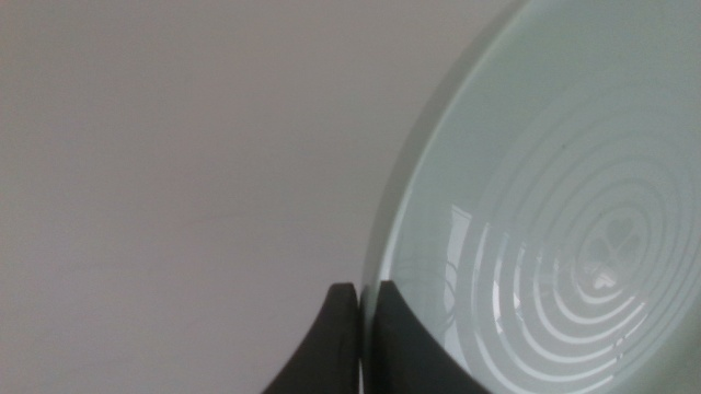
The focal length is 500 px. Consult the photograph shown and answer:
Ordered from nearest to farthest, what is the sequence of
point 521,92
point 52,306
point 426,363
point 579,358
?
point 426,363, point 521,92, point 579,358, point 52,306

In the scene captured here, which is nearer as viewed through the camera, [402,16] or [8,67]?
[8,67]

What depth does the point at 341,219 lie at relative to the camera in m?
0.206

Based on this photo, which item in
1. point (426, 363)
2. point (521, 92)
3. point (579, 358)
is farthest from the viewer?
point (579, 358)

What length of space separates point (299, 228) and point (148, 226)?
0.189ft

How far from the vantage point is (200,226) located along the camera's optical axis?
193 millimetres

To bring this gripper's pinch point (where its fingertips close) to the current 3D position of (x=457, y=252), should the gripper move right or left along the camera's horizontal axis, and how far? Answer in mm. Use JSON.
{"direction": "right", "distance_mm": 25}

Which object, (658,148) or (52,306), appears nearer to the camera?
(658,148)

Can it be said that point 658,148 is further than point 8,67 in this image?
No

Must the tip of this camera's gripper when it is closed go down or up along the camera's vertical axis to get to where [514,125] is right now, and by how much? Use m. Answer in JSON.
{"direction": "up", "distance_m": 0.049}

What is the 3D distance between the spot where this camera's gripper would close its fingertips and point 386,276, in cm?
2.3

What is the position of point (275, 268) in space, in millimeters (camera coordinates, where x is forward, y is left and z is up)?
(204, 31, -29)

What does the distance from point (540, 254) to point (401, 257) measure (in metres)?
0.040

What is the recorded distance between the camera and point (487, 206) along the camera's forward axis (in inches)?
5.14

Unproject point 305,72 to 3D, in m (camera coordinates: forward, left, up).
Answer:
(0.191, 0.017, 0.048)

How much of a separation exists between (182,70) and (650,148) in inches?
6.10

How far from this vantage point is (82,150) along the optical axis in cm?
17.8

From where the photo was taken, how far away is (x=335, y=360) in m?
0.086

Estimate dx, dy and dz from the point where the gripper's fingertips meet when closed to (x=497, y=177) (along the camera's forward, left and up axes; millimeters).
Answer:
(10, -34, 36)

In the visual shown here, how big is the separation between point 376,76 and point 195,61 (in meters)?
0.069

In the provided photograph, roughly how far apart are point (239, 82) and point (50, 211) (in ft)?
0.271

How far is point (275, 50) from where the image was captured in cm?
18.8

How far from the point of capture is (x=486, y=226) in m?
0.132

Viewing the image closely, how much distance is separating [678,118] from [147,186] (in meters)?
0.175

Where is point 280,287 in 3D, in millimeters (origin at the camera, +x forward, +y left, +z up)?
(206, 29, -37)

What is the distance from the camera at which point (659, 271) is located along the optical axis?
15.9 centimetres

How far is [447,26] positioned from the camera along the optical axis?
0.201 m
